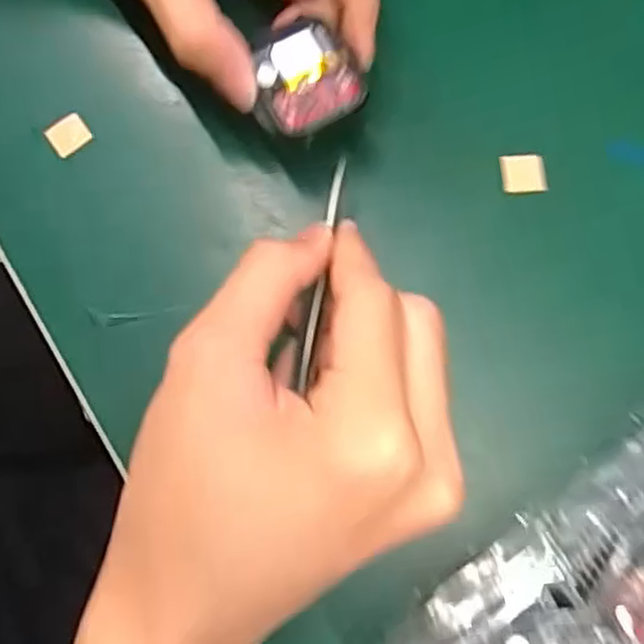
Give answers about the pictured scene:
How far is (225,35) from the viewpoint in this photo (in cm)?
23.2

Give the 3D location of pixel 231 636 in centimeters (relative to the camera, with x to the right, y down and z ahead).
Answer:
(-2.6, 8.8, 20.8)

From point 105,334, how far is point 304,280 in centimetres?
9.6

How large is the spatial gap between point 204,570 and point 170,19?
178 mm

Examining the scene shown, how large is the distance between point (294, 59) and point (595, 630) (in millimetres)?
209

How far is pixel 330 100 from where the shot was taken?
0.25m

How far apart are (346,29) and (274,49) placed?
0.03 m

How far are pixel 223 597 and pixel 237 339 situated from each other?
0.224 ft

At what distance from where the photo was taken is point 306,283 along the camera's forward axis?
0.22m

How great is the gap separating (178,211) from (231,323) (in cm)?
11.3

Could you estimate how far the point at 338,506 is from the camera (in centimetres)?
17.9

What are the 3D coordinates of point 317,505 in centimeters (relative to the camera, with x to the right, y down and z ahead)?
(-0.1, 4.5, 17.9)

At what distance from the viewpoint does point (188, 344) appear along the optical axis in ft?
0.65

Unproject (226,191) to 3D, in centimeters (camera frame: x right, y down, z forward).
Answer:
(-4.3, -6.0, 30.0)

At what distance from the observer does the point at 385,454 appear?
17.2 cm

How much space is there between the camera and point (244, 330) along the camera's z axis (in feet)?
0.67

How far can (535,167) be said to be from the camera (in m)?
0.27

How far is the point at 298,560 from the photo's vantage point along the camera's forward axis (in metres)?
0.19
